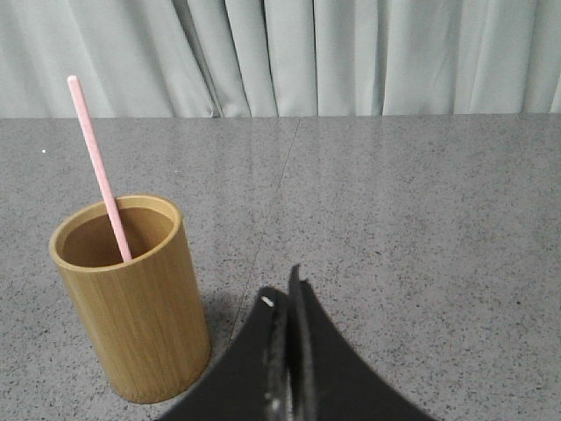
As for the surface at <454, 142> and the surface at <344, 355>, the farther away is the surface at <454, 142>.
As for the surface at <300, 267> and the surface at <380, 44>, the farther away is the surface at <380, 44>.
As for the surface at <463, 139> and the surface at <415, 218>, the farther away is the surface at <463, 139>.
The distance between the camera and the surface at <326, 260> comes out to 432 mm.
